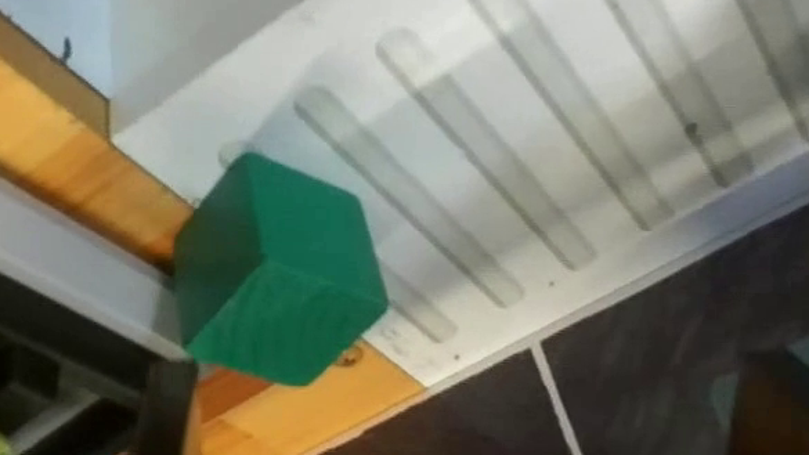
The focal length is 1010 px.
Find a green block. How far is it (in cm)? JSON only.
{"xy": [280, 273], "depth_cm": 17.4}
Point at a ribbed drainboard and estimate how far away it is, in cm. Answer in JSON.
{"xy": [546, 105], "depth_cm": 19.0}
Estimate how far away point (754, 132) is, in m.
0.200
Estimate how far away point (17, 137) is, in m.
0.181
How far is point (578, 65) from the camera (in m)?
0.183
